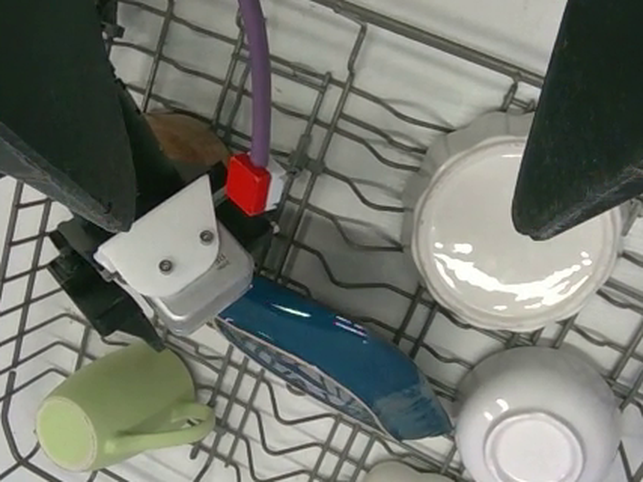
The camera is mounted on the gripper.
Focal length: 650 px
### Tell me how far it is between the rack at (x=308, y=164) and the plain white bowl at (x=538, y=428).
Approximately 23.3 cm.

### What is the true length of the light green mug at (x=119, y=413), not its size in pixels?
I'd guess 12.2 cm.

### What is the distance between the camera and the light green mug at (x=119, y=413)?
Roughly 46.1 cm from the viewpoint.

